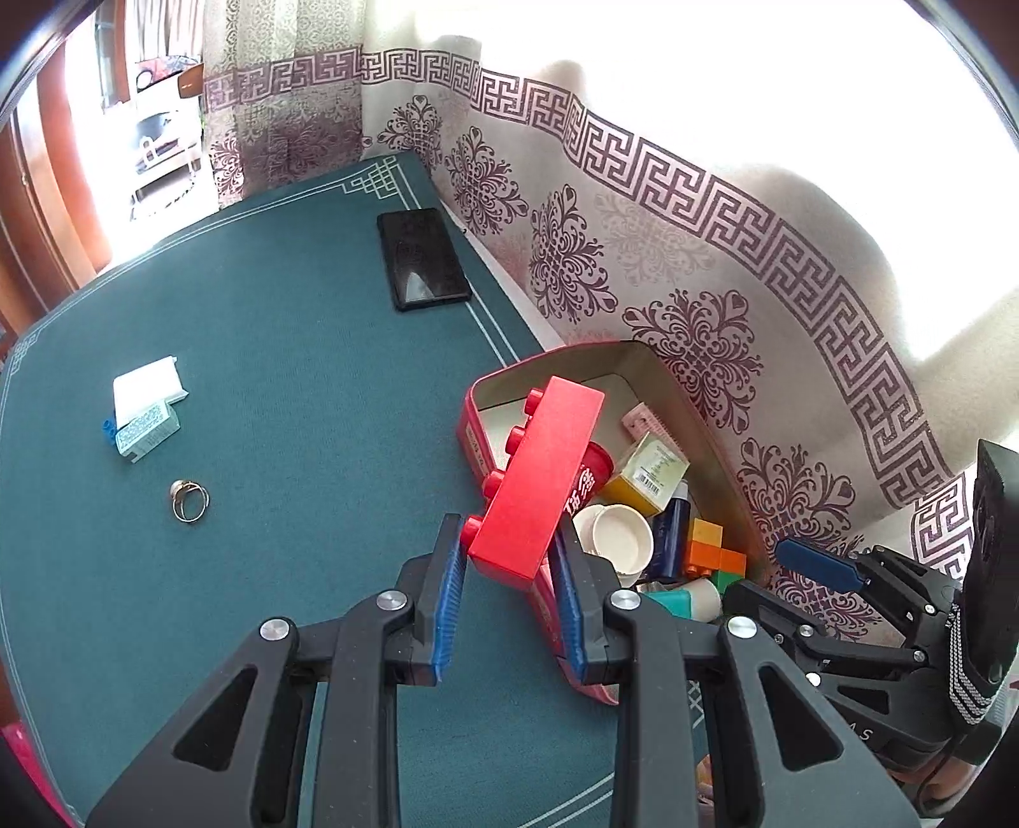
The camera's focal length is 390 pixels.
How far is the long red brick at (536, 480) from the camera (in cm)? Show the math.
Physical size ≈ 1.9 cm
Edge pixels: (507, 467), (568, 495)
Apparent size = √((568 − 507)² + (495 − 467)²) = 67 px
Distance from the camera = focal length × physical size ÷ apparent size = 390 × 1.9 ÷ 67 = 11.1 cm
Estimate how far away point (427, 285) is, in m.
0.367
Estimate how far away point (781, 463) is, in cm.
23.1
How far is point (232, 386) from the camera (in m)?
0.287
